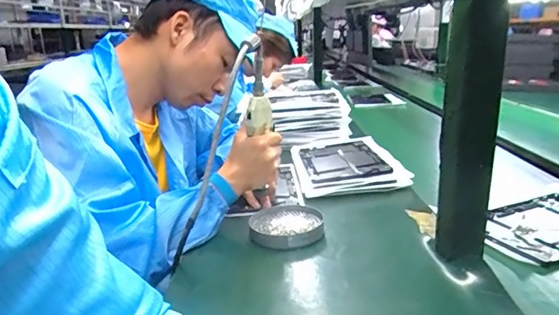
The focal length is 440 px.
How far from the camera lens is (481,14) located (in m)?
0.46

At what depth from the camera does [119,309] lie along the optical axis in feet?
1.05

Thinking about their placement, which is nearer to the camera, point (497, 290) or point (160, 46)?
point (497, 290)

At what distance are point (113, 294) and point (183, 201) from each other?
0.35 m

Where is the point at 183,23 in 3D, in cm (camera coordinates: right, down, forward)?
(-15.8, -22.2, 73.6)

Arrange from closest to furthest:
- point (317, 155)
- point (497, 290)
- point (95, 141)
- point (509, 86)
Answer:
point (497, 290) < point (95, 141) < point (317, 155) < point (509, 86)

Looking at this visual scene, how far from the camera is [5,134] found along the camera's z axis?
262mm

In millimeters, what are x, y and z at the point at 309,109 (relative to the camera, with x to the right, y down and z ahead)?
(84, -136, 1269)

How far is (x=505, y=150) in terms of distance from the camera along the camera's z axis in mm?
1117

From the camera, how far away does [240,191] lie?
28.87 inches

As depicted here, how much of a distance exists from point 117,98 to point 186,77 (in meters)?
0.12

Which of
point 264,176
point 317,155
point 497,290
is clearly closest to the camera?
point 497,290

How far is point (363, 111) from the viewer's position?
1875 millimetres

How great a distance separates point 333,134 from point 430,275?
701mm

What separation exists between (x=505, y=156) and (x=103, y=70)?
0.95m

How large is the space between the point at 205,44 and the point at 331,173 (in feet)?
1.13

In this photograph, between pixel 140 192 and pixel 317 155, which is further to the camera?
pixel 317 155

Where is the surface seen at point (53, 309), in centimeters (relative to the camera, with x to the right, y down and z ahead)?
(-14.2, 9.6, 28.1)

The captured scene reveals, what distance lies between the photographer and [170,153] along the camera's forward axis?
845 millimetres

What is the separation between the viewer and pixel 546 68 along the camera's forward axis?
7.517ft

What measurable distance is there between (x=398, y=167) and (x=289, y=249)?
0.34 metres

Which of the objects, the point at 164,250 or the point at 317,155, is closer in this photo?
the point at 164,250

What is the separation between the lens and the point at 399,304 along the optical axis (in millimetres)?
496
